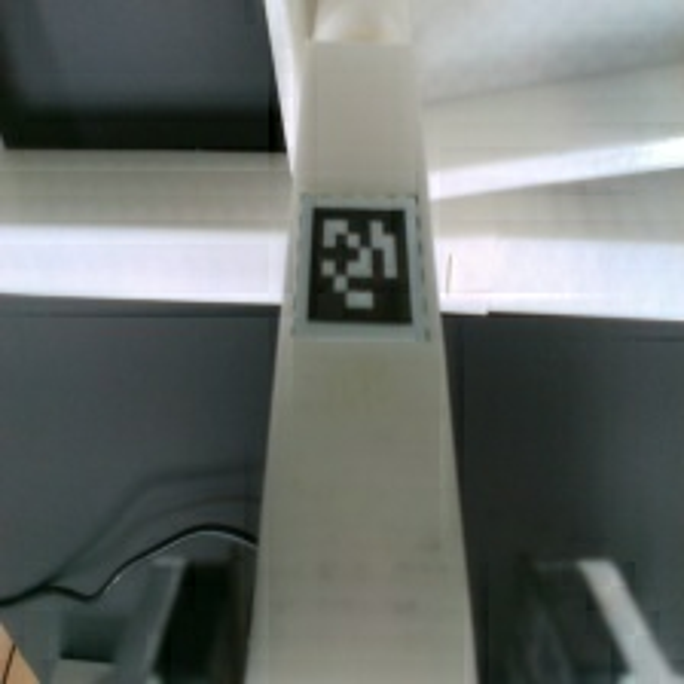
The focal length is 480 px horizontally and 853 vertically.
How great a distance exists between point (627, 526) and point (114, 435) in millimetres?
301

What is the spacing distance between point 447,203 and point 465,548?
168 millimetres

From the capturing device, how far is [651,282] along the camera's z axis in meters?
0.173

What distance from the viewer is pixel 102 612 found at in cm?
37.6

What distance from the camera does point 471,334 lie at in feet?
0.756

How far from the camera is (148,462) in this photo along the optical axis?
29.2 centimetres

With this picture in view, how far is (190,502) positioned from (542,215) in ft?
0.754

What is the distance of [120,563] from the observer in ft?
1.125

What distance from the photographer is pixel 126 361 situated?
0.843 ft

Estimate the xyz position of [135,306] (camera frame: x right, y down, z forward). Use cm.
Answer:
(-10.5, -0.8, 24.0)

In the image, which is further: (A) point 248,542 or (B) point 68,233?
(A) point 248,542

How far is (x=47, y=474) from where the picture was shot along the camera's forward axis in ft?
1.000

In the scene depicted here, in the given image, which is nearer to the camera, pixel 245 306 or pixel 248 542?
pixel 245 306

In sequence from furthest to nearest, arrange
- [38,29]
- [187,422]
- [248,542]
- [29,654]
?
[29,654]
[248,542]
[187,422]
[38,29]

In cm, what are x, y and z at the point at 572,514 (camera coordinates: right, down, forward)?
(13.1, 5.8, 28.1)

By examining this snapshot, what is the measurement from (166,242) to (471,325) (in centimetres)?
13.6

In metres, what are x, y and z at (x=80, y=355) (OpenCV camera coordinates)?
(-0.141, 0.006, 0.258)

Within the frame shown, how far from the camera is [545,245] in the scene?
17.1cm

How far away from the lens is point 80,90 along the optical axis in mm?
193

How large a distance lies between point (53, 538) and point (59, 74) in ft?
0.722

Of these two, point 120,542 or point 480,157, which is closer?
point 480,157

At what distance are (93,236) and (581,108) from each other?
179 mm

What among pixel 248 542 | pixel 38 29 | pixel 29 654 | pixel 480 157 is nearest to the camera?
pixel 480 157
